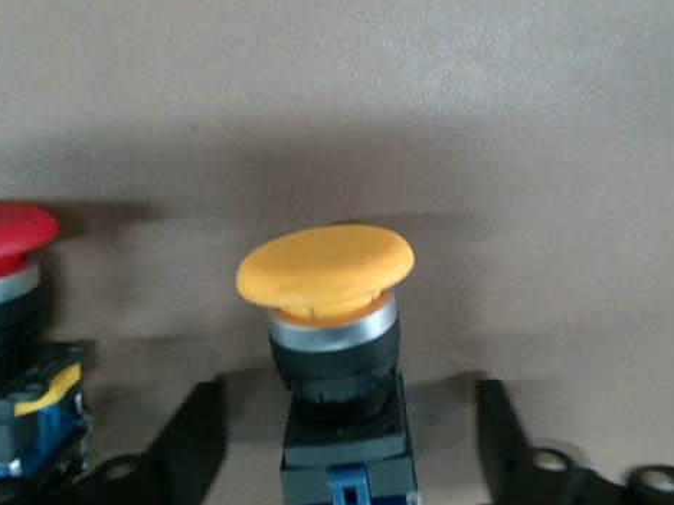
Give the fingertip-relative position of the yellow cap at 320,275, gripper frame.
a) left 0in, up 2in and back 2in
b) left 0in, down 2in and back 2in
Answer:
a
